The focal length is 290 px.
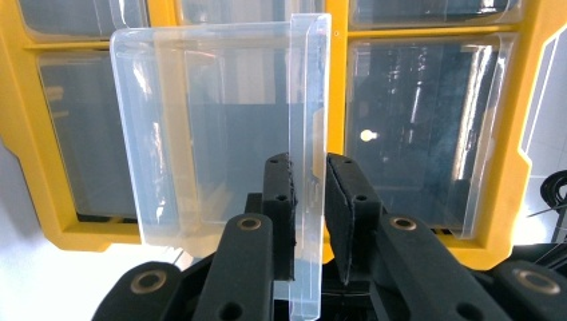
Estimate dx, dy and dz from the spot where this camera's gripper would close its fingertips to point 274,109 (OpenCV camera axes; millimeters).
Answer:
(-13, -33, 36)

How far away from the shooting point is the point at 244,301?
0.157ft

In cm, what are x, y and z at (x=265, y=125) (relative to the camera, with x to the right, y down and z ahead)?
(-0.9, -1.9, 15.5)

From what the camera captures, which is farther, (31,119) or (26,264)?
(26,264)

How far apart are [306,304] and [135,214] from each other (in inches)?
6.16

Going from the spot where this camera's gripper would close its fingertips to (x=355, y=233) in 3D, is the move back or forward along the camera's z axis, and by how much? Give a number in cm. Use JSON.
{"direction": "back", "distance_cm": 3.8}

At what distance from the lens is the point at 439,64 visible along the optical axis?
158 millimetres

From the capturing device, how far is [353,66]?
0.530ft

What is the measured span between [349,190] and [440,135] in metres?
0.119

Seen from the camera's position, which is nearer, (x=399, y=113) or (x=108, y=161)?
(x=399, y=113)

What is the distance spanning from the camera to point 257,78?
141 millimetres

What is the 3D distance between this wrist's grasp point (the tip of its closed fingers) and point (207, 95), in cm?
6.5

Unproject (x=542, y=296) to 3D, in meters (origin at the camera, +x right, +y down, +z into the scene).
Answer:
(0.048, 0.025, 0.053)

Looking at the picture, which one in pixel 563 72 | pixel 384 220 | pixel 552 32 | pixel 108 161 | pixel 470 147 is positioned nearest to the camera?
pixel 384 220

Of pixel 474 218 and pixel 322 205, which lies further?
pixel 474 218

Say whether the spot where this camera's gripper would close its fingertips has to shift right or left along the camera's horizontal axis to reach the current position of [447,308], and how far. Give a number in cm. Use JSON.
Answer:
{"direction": "right", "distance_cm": 1.8}

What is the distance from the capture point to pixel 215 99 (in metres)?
0.143

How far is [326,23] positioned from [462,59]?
0.385 ft

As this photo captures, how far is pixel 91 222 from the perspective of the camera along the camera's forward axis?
0.207 meters

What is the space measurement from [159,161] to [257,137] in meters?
0.057

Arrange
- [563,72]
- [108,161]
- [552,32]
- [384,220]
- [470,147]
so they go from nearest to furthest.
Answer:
[384,220], [552,32], [470,147], [108,161], [563,72]

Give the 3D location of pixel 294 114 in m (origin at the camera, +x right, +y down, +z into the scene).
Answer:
(0.003, -0.013, 0.083)

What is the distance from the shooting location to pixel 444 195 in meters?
0.177

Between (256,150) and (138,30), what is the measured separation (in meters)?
0.087

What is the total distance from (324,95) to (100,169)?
0.181 metres

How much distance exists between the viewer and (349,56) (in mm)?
160

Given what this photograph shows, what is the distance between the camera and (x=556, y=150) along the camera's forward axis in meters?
1.735
